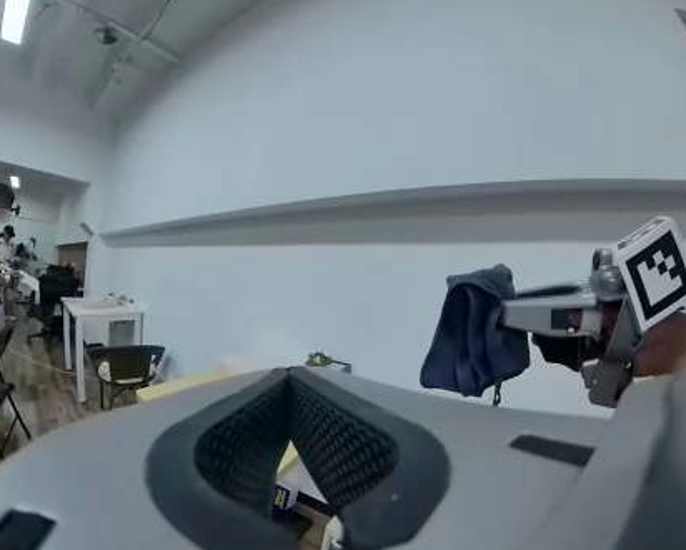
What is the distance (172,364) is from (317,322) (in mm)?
1247

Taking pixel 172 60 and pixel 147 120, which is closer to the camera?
pixel 172 60

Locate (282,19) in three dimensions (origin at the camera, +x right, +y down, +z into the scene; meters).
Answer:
(-0.263, -1.431, 0.975)

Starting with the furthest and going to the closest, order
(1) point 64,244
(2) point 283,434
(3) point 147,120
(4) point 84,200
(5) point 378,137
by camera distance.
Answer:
(1) point 64,244 > (4) point 84,200 > (3) point 147,120 > (5) point 378,137 > (2) point 283,434

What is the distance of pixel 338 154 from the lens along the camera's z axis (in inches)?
33.18

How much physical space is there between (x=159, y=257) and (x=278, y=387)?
200.5 centimetres

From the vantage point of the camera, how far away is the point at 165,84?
147.7 cm

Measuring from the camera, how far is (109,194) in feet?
6.135

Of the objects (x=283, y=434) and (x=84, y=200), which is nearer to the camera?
(x=283, y=434)

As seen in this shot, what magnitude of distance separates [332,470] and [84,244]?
4302mm

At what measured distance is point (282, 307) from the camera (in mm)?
1122

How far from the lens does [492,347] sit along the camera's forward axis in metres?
0.252

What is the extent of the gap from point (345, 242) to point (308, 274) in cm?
21.1

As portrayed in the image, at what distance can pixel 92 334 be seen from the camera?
6.955 feet

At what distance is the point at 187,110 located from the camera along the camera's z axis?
4.204 ft

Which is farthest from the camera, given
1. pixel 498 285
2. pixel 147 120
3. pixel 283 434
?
pixel 147 120

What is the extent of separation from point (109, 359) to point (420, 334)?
1.615m

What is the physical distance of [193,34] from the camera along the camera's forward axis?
1.217 meters

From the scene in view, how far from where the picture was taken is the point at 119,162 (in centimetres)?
180.3

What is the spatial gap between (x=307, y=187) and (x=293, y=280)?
1.369 feet

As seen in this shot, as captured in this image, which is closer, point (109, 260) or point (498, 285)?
point (498, 285)

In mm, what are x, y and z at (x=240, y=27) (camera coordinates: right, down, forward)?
(-593, -1643, 1114)

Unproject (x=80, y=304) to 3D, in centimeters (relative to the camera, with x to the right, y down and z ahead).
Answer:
(-213.2, 31.1, 139.8)
